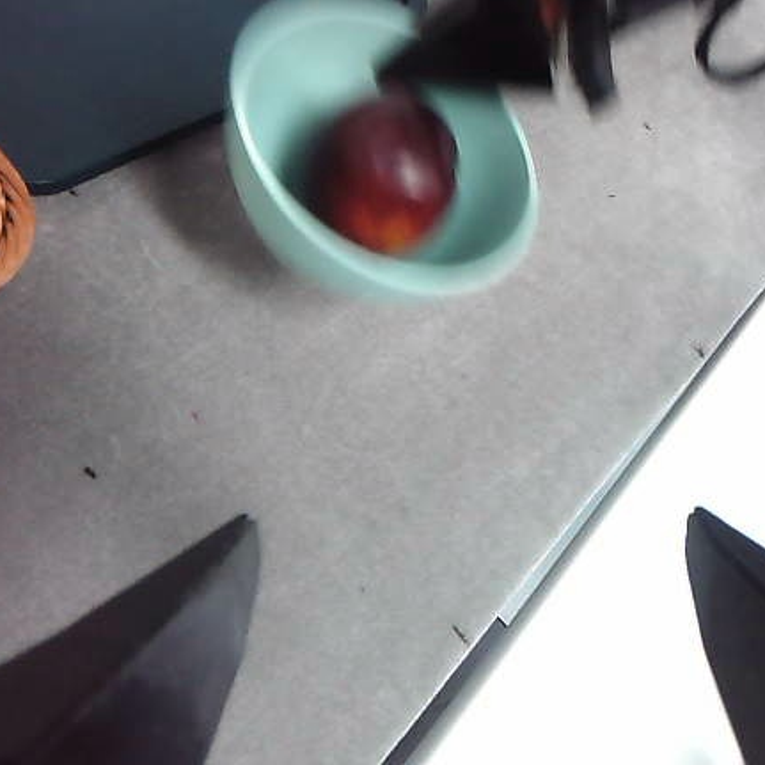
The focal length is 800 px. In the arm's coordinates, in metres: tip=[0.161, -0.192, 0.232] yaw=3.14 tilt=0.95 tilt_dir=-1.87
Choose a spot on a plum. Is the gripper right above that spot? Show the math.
Plum: pixel (387, 174)
Where the gripper would land: (256, 703)
Offset right in the picture ≈ 0.014 m
Offset up in the picture ≈ 0.185 m
Picture right, in the arm's axes = (cos(yaw), sin(yaw)) = (cos(3.14), sin(3.14)) = (-1.000, 0.002)
Picture up, in the arm's axes = (-sin(yaw), cos(yaw)) = (-0.002, -1.000)
Move = offset right × picture right + offset up × picture up = 0.014 × (-1.000, 0.002) + 0.185 × (-0.002, -1.000) = (-0.014, -0.185) m
New position = tip + move = (0.161, -0.192) + (-0.014, -0.185) = (0.147, -0.377) m
Distance to move = √((-0.014)² + (-0.185)²) = 0.186 m
Lined up (within 0.02 m)? 0.186 ≥ 0.02, so no
